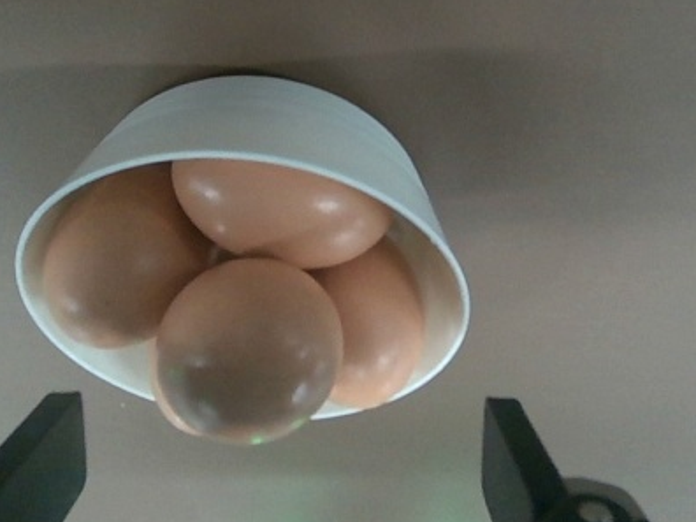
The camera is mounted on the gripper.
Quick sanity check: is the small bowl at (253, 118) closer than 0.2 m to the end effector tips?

Yes.

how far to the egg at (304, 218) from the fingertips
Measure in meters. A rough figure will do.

Roughly 0.05 m.

